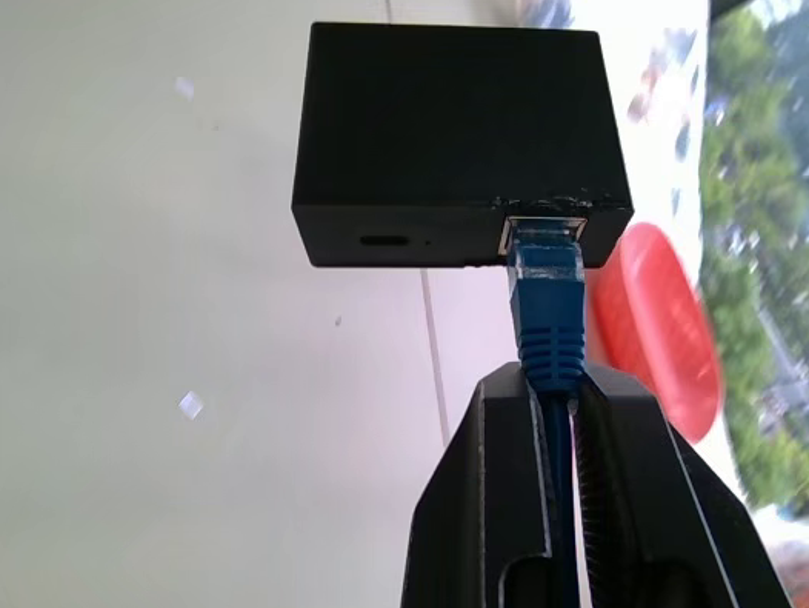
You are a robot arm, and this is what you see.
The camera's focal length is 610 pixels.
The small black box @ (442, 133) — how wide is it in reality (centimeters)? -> 5.7
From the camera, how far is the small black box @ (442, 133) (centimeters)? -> 10.7
